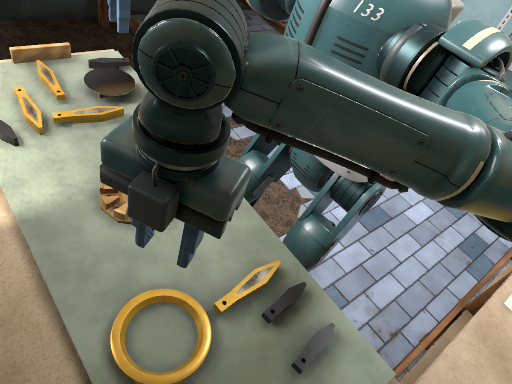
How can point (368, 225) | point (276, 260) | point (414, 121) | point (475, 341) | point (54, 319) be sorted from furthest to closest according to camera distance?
point (368, 225)
point (475, 341)
point (276, 260)
point (54, 319)
point (414, 121)

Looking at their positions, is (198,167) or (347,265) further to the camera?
(347,265)

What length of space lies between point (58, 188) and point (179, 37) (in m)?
0.519

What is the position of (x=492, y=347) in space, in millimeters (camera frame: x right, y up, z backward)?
(429, -282, -691)

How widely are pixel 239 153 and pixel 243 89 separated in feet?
6.507

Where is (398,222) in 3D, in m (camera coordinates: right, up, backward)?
(0.799, -0.171, -2.136)

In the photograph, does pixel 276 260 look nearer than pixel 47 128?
Yes

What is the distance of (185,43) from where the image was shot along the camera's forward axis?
7.80 inches

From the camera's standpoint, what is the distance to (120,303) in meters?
0.522

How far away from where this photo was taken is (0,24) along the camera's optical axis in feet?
8.131

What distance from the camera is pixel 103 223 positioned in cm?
60.2

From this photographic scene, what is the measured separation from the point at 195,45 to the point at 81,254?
453 mm

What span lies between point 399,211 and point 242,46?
2.159 meters

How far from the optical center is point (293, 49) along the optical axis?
22.6cm

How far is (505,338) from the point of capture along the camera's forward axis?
712 millimetres

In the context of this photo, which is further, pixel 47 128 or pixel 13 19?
pixel 13 19

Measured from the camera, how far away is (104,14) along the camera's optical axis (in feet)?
8.930

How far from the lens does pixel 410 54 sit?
22.63 inches

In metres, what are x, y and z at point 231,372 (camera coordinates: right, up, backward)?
(-0.032, -0.235, -0.497)

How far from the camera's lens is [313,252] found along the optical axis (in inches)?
37.63

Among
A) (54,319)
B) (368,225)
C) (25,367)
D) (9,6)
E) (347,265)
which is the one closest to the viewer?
(25,367)

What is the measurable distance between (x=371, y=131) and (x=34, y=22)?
3.048 meters

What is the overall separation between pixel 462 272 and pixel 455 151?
204.1 cm
